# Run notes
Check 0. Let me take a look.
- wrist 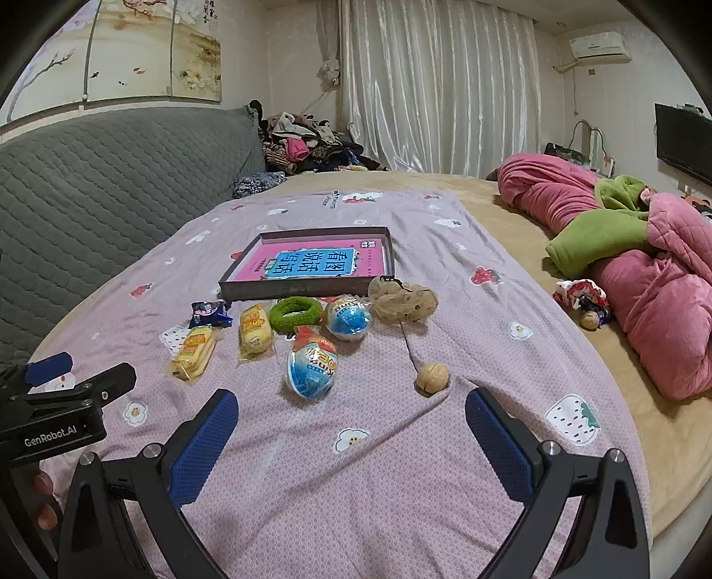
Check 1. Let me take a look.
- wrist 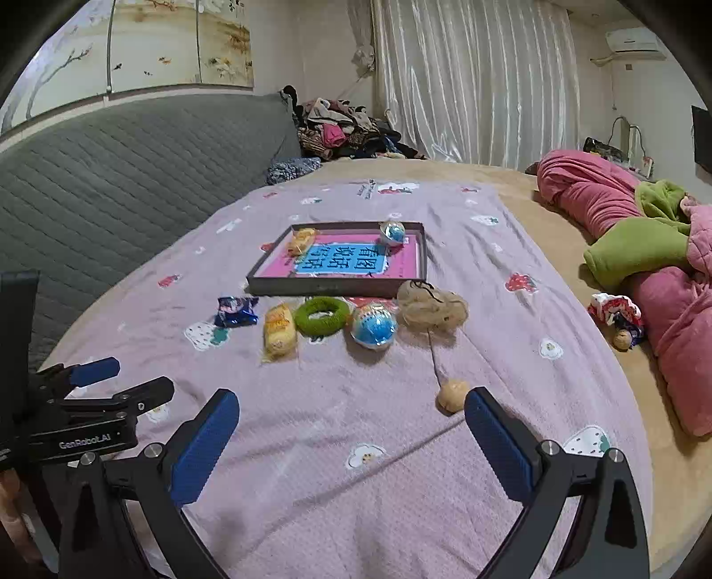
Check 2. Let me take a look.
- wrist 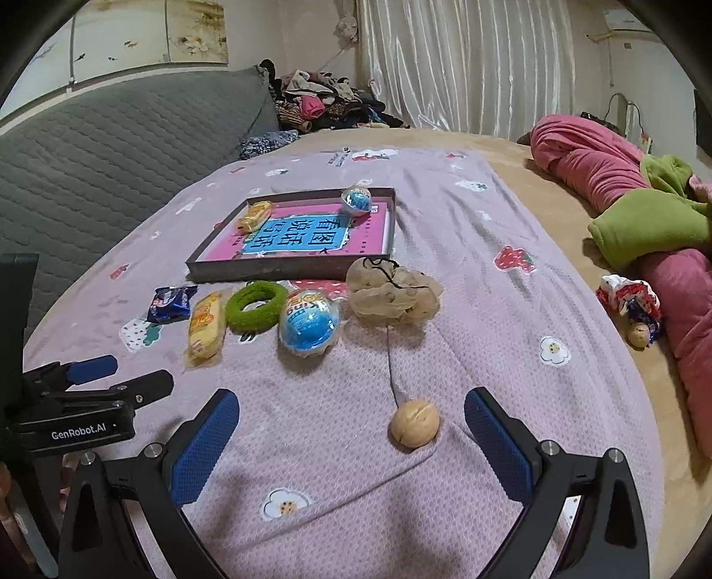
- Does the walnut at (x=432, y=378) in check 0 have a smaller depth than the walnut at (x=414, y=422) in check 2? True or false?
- False
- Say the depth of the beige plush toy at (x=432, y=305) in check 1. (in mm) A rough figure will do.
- 302 mm
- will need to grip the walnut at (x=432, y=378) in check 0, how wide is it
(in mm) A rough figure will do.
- 37 mm
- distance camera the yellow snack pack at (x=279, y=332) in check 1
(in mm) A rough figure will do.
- 329 mm
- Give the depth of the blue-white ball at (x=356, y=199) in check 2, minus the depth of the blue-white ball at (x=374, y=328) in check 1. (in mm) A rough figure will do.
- 111 mm
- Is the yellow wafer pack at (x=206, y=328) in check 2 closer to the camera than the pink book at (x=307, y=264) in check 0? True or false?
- True
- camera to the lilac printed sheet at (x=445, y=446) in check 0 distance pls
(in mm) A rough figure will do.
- 213 mm
